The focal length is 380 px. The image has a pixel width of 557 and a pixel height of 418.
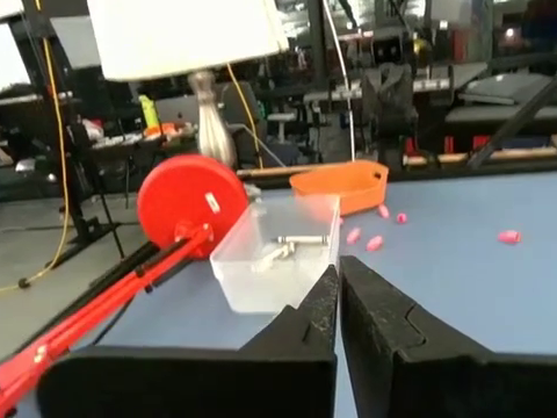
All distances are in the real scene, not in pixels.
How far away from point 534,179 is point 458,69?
0.863 metres

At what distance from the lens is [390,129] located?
681 mm

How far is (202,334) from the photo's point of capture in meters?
0.383

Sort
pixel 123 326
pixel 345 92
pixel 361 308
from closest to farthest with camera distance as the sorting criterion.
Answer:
1. pixel 361 308
2. pixel 123 326
3. pixel 345 92

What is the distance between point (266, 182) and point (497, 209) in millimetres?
437

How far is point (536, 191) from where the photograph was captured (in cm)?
58.1

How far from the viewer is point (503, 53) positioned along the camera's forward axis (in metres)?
3.352

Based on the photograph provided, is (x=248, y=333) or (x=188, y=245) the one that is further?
(x=188, y=245)

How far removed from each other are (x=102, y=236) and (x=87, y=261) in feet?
1.497

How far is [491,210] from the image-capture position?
0.540 meters

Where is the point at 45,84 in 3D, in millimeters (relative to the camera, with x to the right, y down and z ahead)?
(-1283, -689, 2121)

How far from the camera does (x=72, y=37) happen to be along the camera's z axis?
10.117 ft

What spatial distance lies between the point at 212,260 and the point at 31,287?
248.9 centimetres

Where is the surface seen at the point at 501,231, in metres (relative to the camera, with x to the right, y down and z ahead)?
(0.293, 0.030, 0.477)

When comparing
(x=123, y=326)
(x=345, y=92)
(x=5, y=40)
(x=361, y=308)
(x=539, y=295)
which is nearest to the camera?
(x=361, y=308)

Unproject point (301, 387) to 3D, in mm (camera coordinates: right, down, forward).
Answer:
(2, 16, 34)

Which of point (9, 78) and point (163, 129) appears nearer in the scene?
point (163, 129)

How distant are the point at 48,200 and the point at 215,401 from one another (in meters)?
4.542

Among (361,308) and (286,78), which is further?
(286,78)

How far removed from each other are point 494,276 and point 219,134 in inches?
16.15

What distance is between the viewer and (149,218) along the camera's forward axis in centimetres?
50.4

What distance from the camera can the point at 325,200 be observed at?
1.694 ft

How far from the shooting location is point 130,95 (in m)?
3.165
